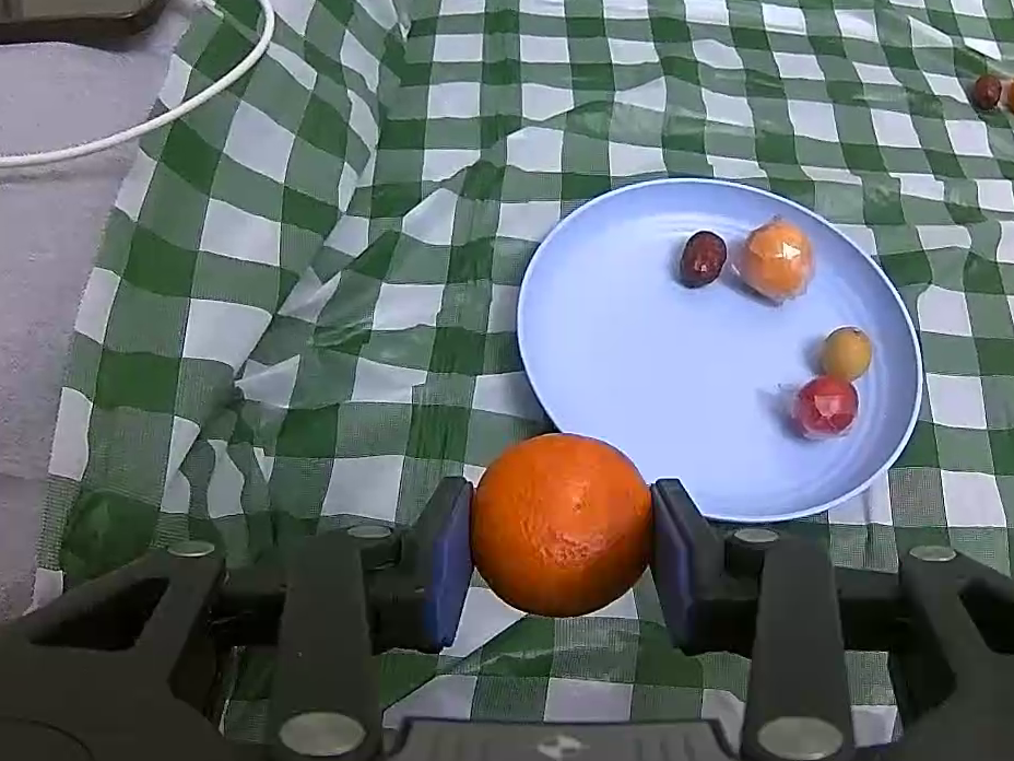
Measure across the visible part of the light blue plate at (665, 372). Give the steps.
Real size ≈ 19.9 cm
Edges: (546, 239), (903, 447)
Apparent size = √((903 − 546)² + (447 − 239)²) = 413 px
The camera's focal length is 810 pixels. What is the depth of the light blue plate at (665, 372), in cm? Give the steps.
Distance from the camera = focal length × real size / apparent size = 810 × 19.9 / 413 = 39.0 cm
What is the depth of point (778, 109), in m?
0.521
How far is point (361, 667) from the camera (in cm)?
7.0
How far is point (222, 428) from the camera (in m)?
0.297
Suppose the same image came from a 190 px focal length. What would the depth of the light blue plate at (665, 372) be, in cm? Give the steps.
Distance from the camera = focal length × real size / apparent size = 190 × 19.9 / 413 = 9.2 cm
